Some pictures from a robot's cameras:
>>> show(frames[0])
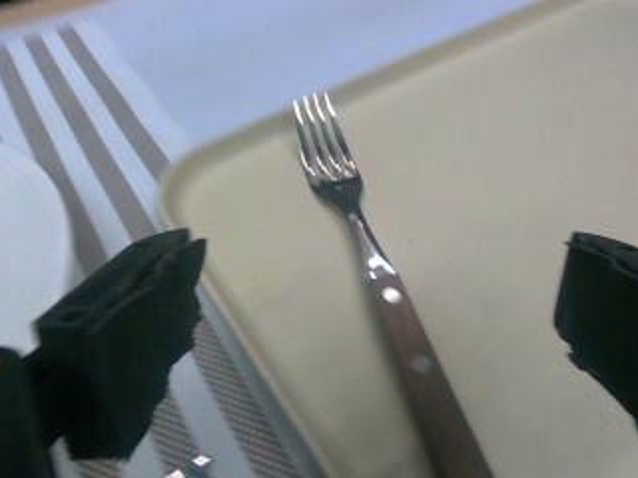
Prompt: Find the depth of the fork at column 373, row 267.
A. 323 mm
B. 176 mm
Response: B.

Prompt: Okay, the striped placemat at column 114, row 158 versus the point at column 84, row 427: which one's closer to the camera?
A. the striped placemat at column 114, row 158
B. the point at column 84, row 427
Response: B.

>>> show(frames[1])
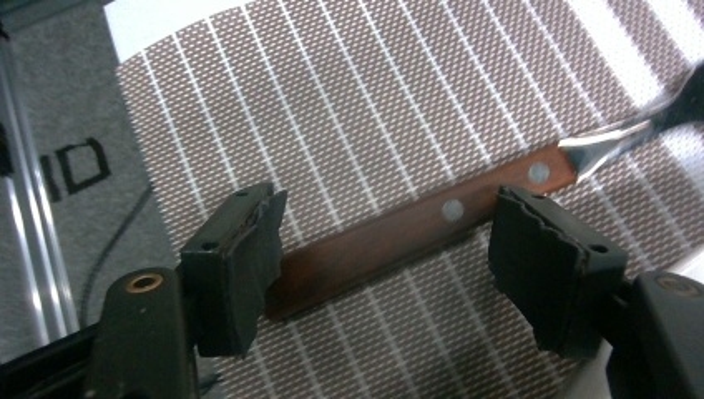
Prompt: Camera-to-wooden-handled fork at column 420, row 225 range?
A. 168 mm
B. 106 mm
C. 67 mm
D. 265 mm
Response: B.

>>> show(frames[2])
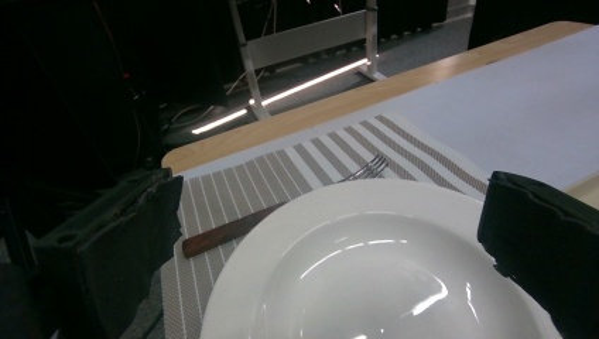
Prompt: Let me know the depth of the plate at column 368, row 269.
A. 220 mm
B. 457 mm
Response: A.

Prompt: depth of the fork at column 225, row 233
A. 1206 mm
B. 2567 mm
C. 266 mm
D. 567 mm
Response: C.

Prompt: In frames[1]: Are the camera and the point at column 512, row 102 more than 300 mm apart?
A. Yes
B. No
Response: B.

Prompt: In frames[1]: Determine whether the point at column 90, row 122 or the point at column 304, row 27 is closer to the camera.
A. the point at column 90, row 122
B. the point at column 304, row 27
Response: B.

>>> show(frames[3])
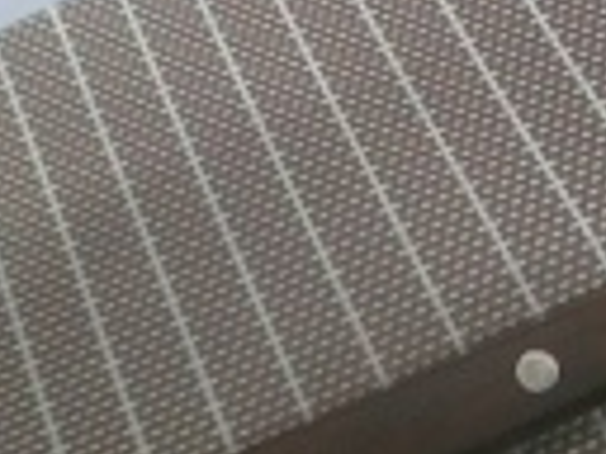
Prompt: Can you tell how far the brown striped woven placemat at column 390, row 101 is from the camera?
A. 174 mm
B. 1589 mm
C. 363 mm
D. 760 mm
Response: A.

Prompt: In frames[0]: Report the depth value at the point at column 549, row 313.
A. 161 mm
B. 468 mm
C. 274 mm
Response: A.

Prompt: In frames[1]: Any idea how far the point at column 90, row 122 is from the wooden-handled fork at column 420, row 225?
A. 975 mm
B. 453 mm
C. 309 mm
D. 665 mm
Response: A.

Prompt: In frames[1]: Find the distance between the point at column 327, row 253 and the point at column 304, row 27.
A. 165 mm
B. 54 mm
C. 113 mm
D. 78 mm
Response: D.

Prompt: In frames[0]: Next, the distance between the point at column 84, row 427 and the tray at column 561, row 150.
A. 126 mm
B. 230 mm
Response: B.

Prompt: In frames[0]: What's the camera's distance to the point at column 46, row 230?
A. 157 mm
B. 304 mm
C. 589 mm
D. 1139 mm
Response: A.

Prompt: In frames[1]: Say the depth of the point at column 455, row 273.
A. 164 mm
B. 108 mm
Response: B.

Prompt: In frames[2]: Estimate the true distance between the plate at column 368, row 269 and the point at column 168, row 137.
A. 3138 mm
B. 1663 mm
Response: B.

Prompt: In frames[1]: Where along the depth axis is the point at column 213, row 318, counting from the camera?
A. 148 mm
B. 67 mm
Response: B.

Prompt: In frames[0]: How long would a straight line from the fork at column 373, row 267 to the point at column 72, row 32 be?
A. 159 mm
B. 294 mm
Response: B.

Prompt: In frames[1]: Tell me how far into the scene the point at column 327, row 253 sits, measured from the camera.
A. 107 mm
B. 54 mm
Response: A.

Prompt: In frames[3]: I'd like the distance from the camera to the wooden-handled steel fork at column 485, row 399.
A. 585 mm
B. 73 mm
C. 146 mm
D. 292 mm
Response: C.

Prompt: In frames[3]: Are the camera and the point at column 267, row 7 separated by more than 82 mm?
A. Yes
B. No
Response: A.

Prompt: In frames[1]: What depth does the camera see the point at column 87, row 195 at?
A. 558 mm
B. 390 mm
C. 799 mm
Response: C.

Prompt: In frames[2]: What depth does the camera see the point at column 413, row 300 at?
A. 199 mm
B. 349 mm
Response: A.

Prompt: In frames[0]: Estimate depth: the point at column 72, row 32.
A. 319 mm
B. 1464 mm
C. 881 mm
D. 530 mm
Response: A.

